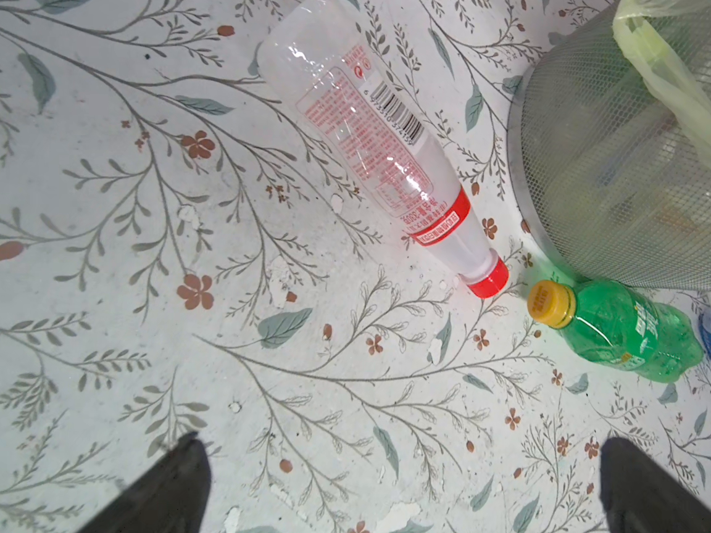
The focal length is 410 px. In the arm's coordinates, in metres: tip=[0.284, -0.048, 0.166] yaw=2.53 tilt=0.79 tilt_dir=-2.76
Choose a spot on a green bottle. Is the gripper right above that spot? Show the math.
Green bottle: pixel (627, 332)
Where the gripper would land: (278, 365)
Gap right in the image ≈ 0.233 m
Gap up in the image ≈ 0.011 m
Image right, in the arm's axes = (cos(yaw), sin(yaw)) = (cos(2.53), sin(2.53)) = (-0.819, 0.574)
Image up, in the arm's axes = (-sin(yaw), cos(yaw)) = (-0.574, -0.819)
Move = gap right * image right + gap up * image up = 0.233 * (-0.819, 0.574) + 0.011 * (-0.574, -0.819) = (-0.197, 0.125) m
Goal = tip + move = (0.284, -0.048) + (-0.197, 0.125) = (0.087, 0.077) m
Length of the move = sqrt((-0.197)^2 + 0.125^2) = 0.233 m
Lined up (within 0.02 m)? 0.233 >= 0.02, so no
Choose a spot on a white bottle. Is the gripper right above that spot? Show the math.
White bottle: pixel (318, 65)
Where the gripper would land: (278, 365)
Gap right in the image ≈ 0.000 m
Gap up in the image ≈ 0.141 m
Image right, in the arm's axes = (cos(yaw), sin(yaw)) = (cos(2.53), sin(2.53)) = (-0.819, 0.574)
Image up, in the arm's axes = (-sin(yaw), cos(yaw)) = (-0.574, -0.819)
Move = gap right * image right + gap up * image up = 0.000 * (-0.819, 0.574) + 0.141 * (-0.574, -0.819) = (-0.081, -0.115) m
Goal = tip + move = (0.284, -0.048) + (-0.081, -0.115) = (0.203, -0.163) m
Length of the move = sqrt((-0.081)^2 + (-0.115)^2) = 0.141 m
Lined up (within 0.02 m)? 0.141 >= 0.02, so no
